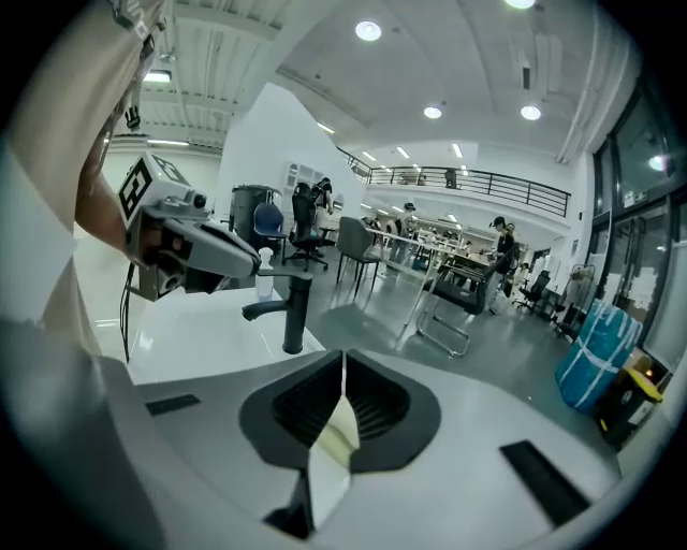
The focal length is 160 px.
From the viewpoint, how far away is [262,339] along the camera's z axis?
332 millimetres

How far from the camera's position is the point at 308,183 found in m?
3.582

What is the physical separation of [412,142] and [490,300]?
21.254ft

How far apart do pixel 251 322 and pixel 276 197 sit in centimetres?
246.9

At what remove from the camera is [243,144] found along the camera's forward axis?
2.019 m

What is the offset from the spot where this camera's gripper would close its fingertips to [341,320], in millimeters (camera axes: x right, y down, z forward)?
(-13, 371, 1232)

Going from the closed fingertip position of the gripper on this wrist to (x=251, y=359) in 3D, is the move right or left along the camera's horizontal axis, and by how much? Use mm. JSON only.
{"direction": "left", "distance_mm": 181}

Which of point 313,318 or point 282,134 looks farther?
point 282,134

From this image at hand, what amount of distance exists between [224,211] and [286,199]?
4.678 feet

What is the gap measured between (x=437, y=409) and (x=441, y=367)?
1275 mm

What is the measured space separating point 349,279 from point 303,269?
0.676 m

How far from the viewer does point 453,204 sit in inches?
176.16

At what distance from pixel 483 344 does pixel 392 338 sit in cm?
109.9

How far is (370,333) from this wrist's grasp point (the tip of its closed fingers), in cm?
124.4

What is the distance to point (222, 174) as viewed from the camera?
196.0 cm

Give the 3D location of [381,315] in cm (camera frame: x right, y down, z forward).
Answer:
(37.1, 44.1, 155.0)

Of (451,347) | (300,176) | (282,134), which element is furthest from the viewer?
(300,176)

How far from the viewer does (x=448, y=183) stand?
455.7 cm

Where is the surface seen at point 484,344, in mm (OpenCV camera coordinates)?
(1475, 771, 1290)

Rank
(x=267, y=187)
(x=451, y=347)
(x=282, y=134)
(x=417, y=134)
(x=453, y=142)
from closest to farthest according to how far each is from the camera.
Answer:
(x=451, y=347) < (x=267, y=187) < (x=282, y=134) < (x=453, y=142) < (x=417, y=134)

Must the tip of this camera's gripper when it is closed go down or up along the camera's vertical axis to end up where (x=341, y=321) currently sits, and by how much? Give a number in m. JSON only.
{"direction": "down", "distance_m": 0.375}

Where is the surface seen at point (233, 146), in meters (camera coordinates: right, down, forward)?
(-1.781, -2.000, 1.900)

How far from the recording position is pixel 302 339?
1.060 ft

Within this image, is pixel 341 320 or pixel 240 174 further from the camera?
pixel 240 174

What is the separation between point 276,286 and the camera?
1.652 m

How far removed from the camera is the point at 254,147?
7.795 ft

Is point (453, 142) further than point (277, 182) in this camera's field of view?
Yes
